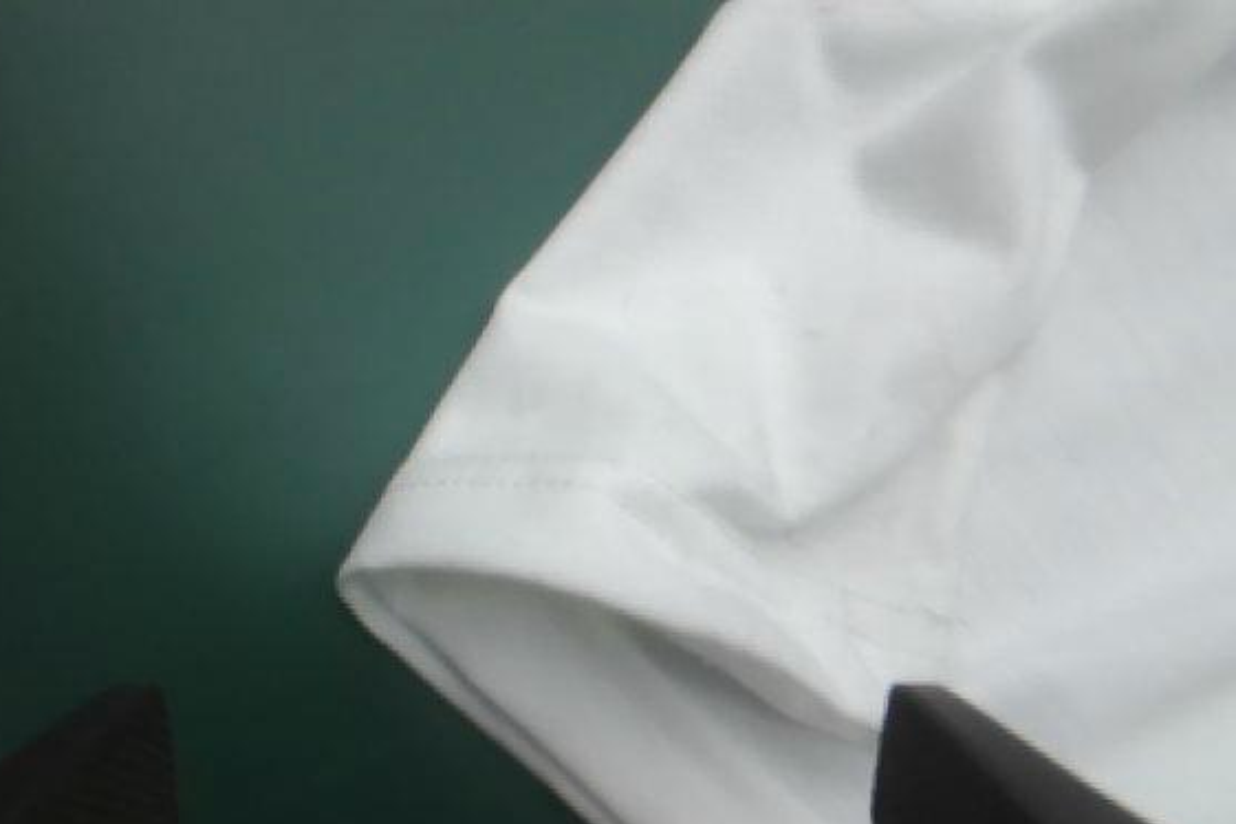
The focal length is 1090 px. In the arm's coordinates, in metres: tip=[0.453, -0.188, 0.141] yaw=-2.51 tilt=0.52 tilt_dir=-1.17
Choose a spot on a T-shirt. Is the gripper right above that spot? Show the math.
T-shirt: pixel (847, 406)
Spot straight below the gripper: (494, 726)
Gap right in the picture ≈ 0.060 m
Gap up in the picture ≈ 0.049 m
Picture right, in the arm's axes = (cos(yaw), sin(yaw)) = (cos(-2.51), sin(-2.51)) = (-0.807, -0.590)
Picture up, in the arm's axes = (-sin(yaw), cos(yaw)) = (0.590, -0.807)
Move = gap right × picture right + gap up × picture up = 0.060 × (-0.807, -0.590) + 0.049 × (0.590, -0.807) = (-0.020, -0.075) m
Goal = tip + move = (0.453, -0.188) + (-0.020, -0.075) = (0.433, -0.263) m
Length of the move = √((-0.020)² + (-0.075)²) = 0.078 m
Lined up (within 0.02 m)? 0.078 ≥ 0.02, so no
